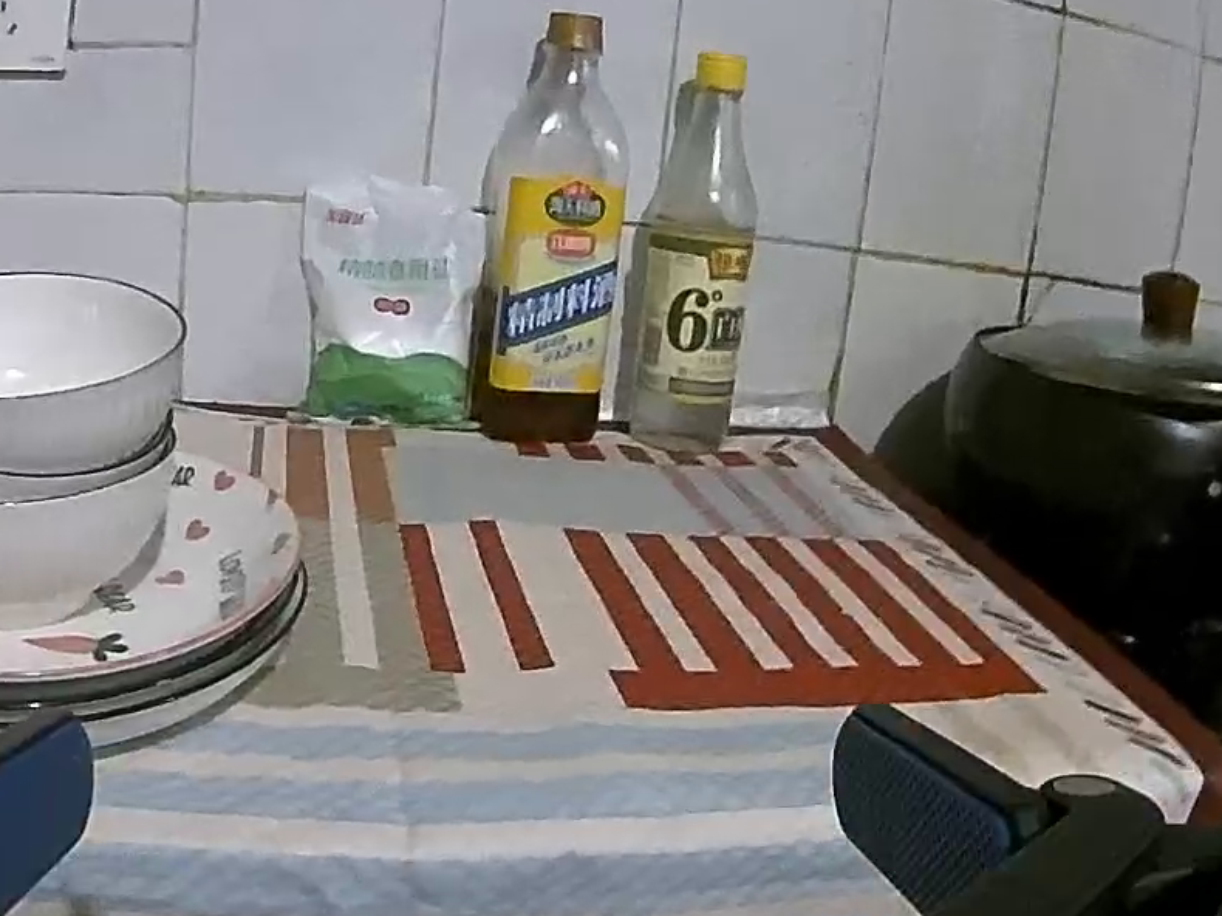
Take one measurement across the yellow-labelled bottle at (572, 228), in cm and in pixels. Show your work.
Physical size ≈ 7.9 cm
Edges: (489, 222), (619, 232)
Apparent size = sqrt((619 - 489)^2 + (232 - 222)^2) = 130 px
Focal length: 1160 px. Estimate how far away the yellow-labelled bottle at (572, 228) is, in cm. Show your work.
Depth = focal length * physical size / apparent size = 1160 * 7.9 / 130 = 70.5 cm
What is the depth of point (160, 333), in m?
0.401
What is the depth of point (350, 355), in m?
0.703
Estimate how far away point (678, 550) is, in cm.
56.9
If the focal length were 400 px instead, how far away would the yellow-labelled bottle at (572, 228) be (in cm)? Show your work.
Depth = focal length * physical size / apparent size = 400 * 7.9 / 130 = 24.3 cm
